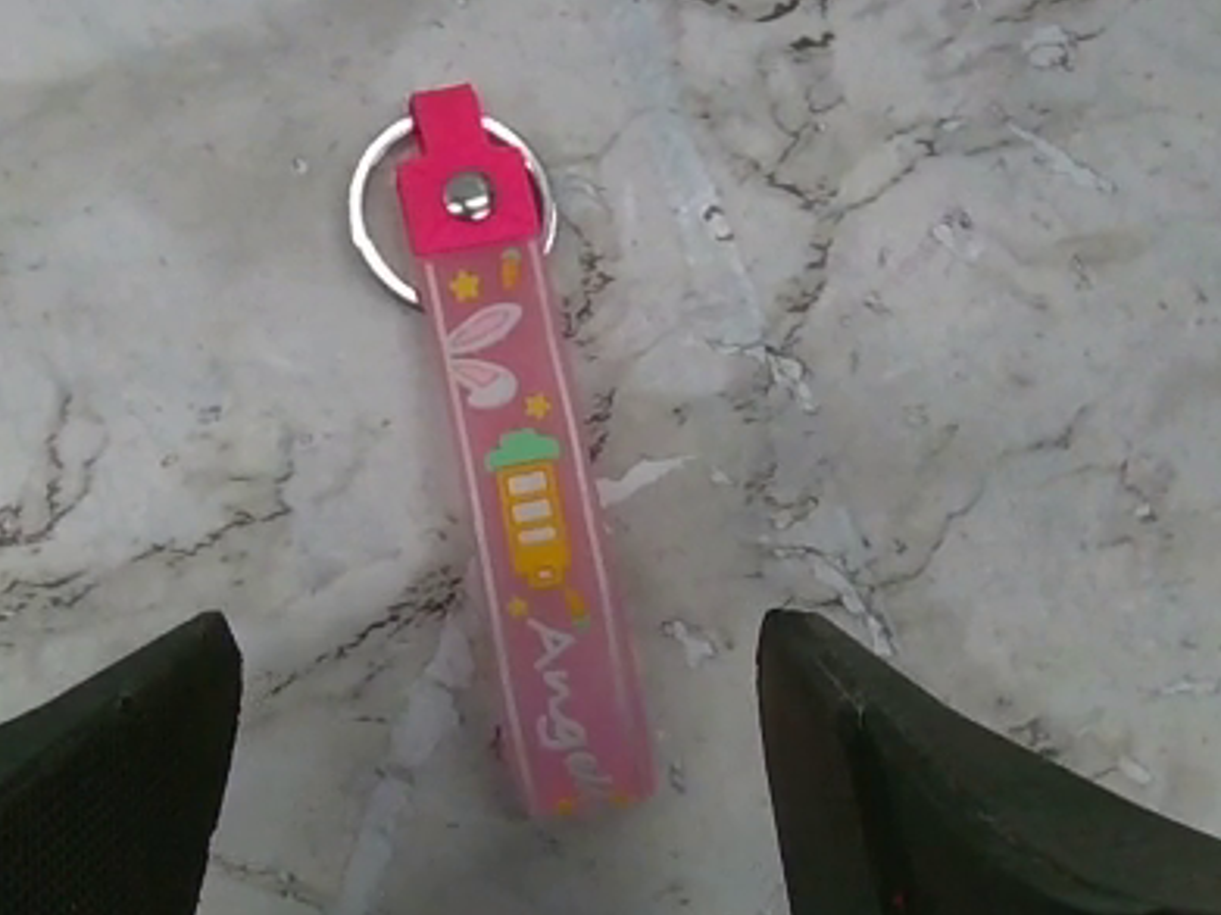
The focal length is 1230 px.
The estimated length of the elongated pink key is 10.1 cm.
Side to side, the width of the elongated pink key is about 1.6 cm.
